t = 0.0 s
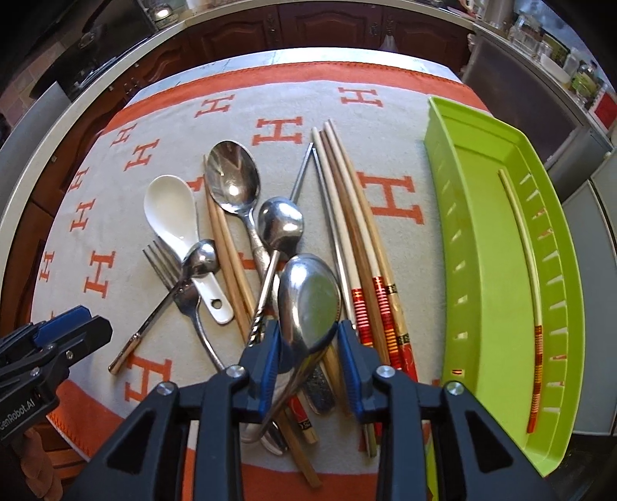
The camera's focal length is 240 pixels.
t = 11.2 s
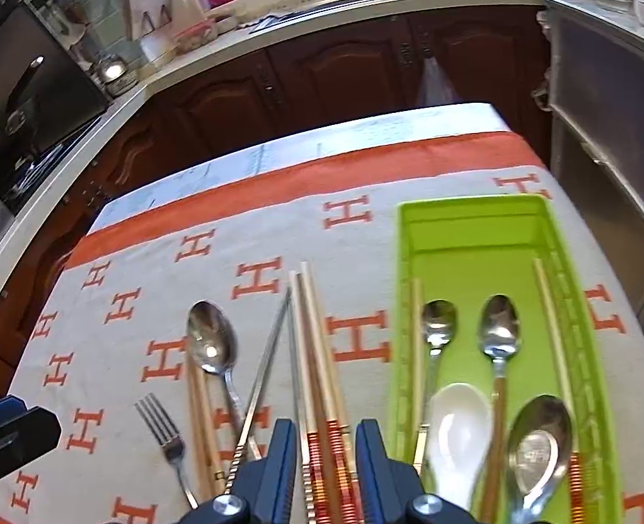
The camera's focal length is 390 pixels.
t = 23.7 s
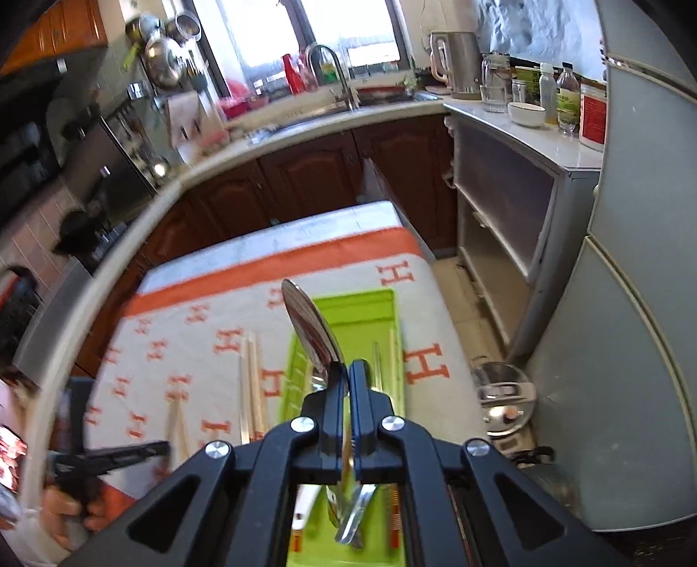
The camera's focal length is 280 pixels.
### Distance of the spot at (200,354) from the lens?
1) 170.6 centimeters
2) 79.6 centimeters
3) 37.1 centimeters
3)

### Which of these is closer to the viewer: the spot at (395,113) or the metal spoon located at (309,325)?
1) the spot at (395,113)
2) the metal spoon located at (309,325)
2)

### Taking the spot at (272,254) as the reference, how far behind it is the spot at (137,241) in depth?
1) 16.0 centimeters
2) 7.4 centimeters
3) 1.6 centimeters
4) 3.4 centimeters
1)

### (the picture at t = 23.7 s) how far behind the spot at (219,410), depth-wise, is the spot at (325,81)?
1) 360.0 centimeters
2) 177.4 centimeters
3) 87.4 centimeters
3)

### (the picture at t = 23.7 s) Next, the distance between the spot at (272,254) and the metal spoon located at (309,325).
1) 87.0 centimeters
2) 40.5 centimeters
2)

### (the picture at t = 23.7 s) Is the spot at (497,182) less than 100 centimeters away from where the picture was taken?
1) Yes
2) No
1)

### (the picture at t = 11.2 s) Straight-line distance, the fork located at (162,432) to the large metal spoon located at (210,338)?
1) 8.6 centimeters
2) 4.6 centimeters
1)

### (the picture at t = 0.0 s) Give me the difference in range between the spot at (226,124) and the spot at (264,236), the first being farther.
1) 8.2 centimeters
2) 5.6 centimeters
2)

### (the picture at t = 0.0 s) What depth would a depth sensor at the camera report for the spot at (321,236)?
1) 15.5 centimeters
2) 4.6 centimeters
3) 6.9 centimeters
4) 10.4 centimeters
1)

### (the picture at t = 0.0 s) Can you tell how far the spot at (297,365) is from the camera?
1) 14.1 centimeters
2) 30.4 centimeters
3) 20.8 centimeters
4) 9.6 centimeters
4)

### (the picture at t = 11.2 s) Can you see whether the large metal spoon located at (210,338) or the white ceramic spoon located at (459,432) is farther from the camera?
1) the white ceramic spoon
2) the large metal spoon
2)

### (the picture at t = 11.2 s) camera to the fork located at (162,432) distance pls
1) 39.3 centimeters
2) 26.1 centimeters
2)

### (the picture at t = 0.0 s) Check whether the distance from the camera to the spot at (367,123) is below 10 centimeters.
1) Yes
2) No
2)

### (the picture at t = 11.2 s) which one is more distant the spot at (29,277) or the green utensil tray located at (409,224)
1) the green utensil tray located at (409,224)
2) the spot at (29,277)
2)

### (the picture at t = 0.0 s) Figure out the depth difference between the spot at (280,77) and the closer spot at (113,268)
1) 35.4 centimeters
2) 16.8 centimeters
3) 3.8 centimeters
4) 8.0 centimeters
4)

